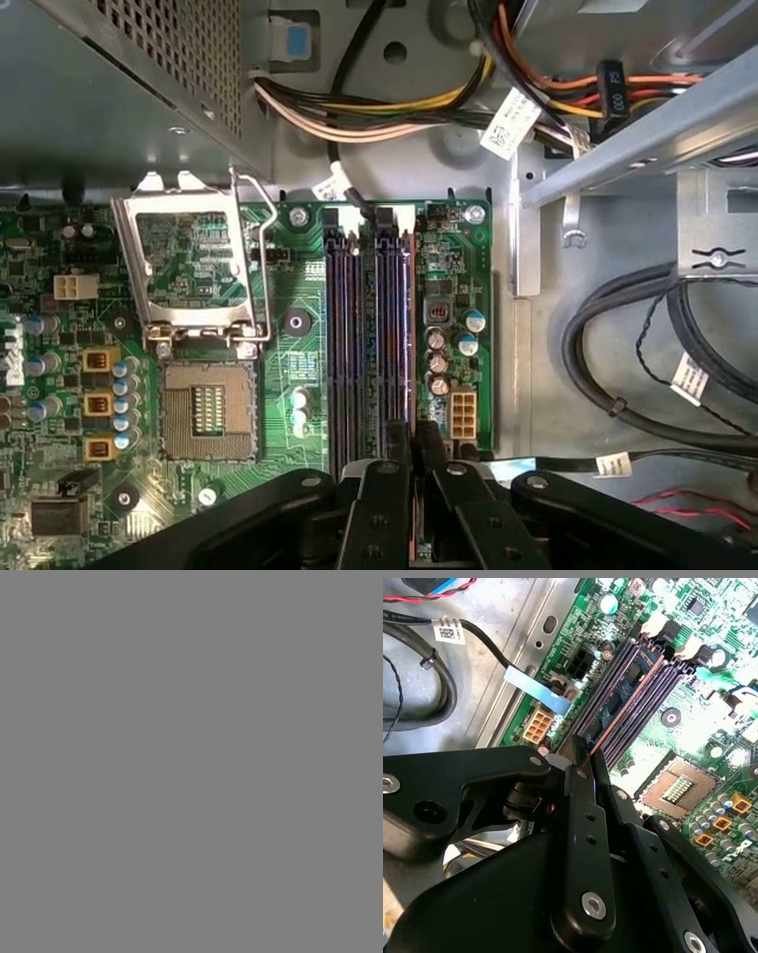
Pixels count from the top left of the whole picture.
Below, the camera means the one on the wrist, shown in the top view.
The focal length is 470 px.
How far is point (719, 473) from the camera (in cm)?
19.9
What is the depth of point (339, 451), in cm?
19.0
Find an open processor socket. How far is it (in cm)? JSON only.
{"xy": [209, 410], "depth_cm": 19.6}
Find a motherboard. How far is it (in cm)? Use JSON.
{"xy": [203, 296], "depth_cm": 19.5}
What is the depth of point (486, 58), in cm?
17.2
